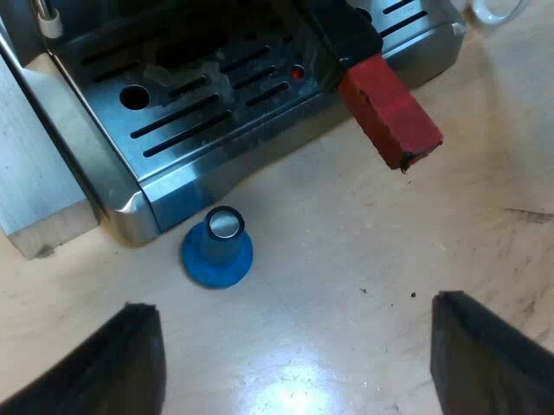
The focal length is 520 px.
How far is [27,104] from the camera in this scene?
0.341 metres

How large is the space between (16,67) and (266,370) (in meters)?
0.262

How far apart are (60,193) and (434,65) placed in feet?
1.008

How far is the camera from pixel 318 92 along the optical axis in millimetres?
379

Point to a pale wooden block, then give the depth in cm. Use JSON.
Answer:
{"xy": [35, 190], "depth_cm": 32.2}

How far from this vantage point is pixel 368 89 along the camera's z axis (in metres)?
0.216

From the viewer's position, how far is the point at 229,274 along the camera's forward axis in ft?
1.195

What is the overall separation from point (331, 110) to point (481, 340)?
31.3 cm

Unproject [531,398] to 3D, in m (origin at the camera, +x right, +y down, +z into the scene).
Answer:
(0.036, 0.026, 0.076)

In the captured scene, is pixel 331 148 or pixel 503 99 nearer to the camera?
pixel 331 148

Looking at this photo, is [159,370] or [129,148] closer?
[159,370]

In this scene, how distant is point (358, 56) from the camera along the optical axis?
0.718ft

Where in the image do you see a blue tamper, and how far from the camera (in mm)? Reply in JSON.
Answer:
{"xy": [217, 249], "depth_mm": 326}

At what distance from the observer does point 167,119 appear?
0.351 m

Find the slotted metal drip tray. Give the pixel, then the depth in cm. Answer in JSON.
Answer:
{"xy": [174, 122], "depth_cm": 34.9}

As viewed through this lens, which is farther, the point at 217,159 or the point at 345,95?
the point at 217,159

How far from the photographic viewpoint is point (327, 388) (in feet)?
1.189

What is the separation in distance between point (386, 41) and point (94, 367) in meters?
0.372

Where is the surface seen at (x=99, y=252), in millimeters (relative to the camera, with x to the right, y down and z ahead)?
(-128, 22, 367)

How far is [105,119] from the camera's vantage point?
1.118 ft
